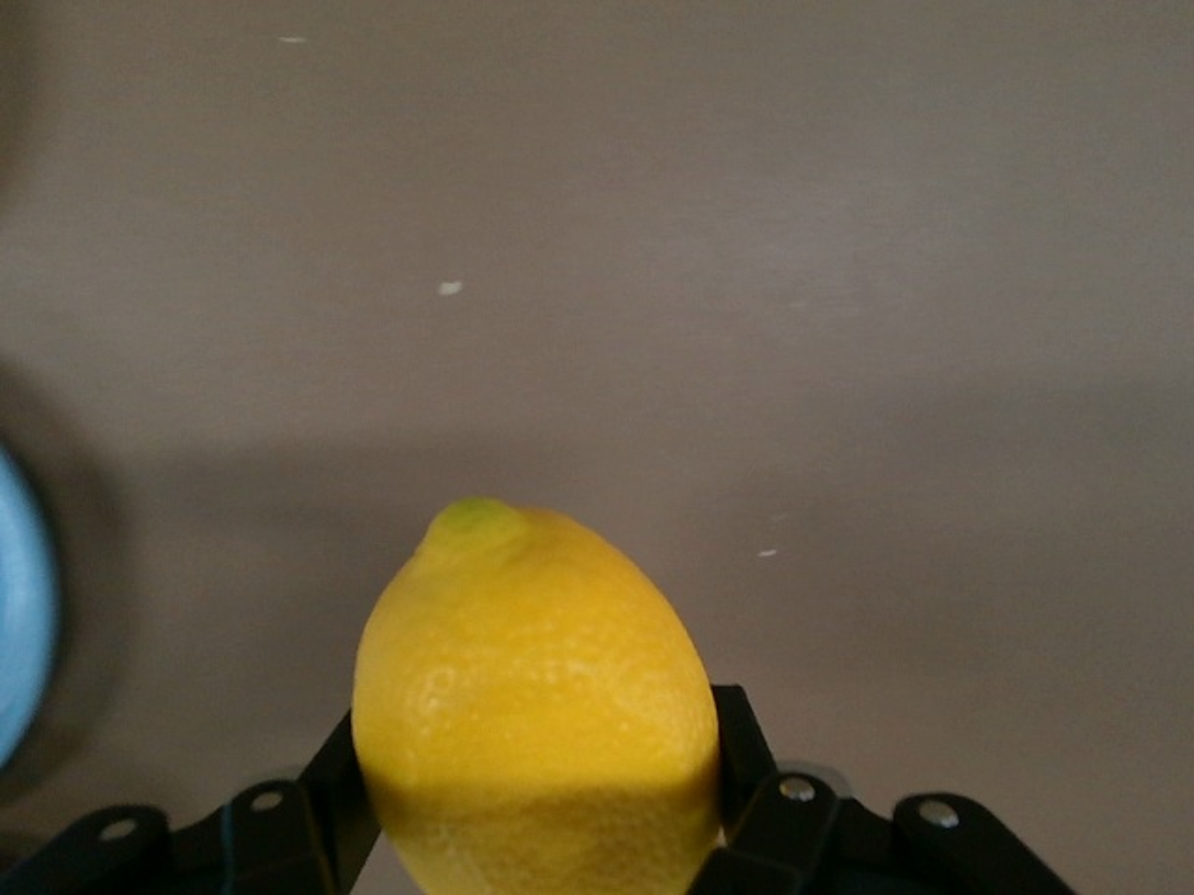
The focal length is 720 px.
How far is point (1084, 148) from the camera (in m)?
0.276
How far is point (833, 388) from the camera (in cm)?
28.0
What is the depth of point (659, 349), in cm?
27.4
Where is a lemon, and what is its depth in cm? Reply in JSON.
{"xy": [536, 718], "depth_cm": 11.2}
